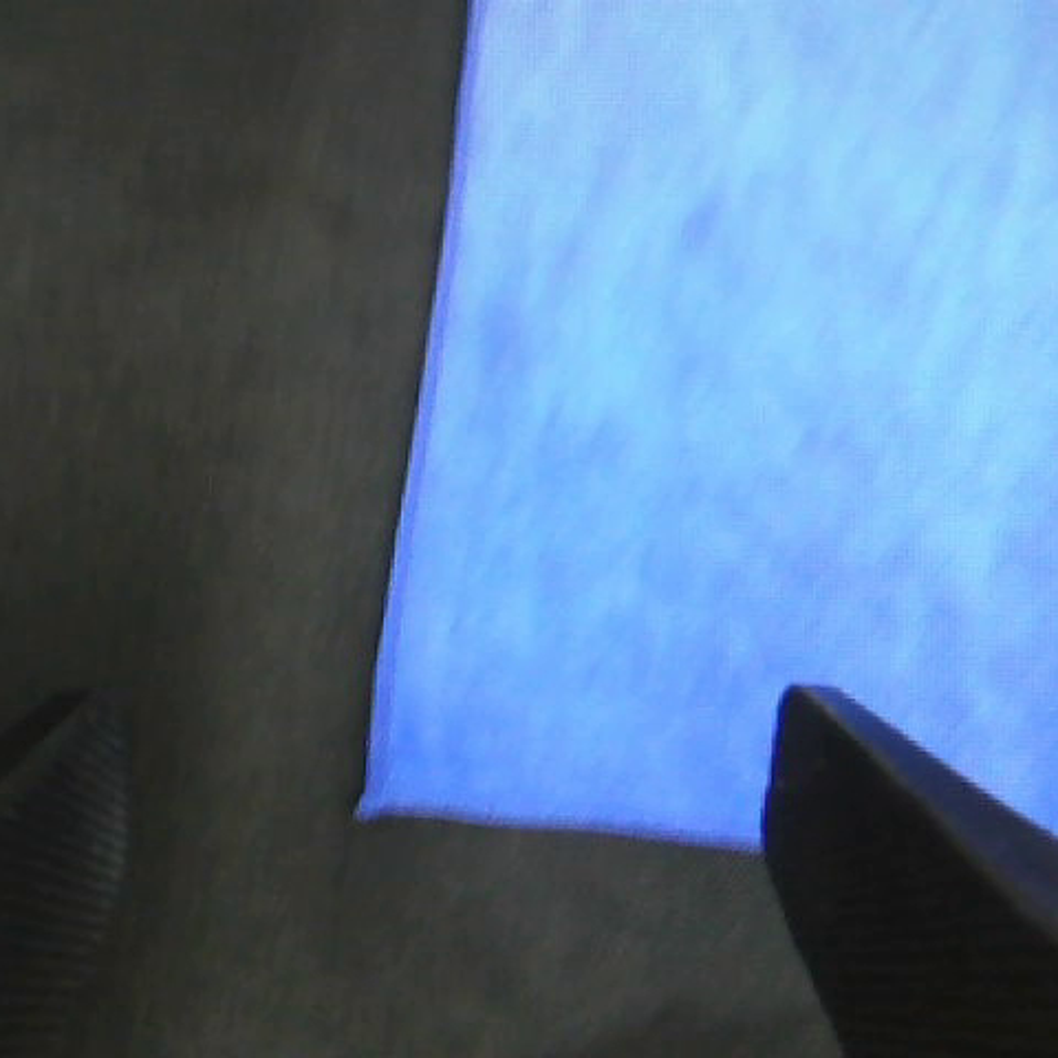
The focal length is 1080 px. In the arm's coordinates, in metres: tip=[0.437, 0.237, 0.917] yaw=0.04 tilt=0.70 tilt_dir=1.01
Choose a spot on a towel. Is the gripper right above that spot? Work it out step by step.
Towel: at (759, 422)
Where the gripper would land: (127, 726)
Gap right in the image ≈ 0.214 m
Gap up in the image ≈ 0.108 m
Image right, in the arm's axes = (cos(yaw), sin(yaw)) = (cos(0.04), sin(0.04)) = (0.999, 0.040)
Image up, in the arm's axes = (-sin(yaw), cos(yaw)) = (-0.040, 0.999)
Move = gap right · image right + gap up · image up = 0.214 · (0.999, 0.040) + 0.108 · (-0.040, 0.999) = (0.209, 0.116) m
Target = tip + move = (0.437, 0.237) + (0.209, 0.116) = (0.646, 0.353) m
Length of the move = √(0.209² + 0.116²) = 0.239 m
Lined up (within 0.02 m)? 0.239 ≥ 0.02, so no
